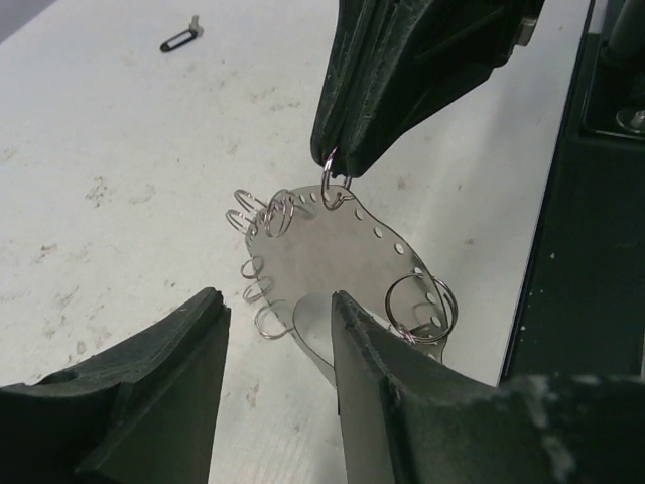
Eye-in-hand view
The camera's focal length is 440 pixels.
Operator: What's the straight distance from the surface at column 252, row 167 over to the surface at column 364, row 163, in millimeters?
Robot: 251 mm
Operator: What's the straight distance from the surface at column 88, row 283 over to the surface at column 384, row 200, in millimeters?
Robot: 237 mm
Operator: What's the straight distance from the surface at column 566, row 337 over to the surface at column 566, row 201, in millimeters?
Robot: 105 mm
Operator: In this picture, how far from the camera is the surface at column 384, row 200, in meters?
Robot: 0.337 m
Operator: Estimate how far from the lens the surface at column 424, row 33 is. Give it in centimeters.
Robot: 12.7 cm
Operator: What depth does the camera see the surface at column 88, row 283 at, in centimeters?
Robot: 32.3 cm
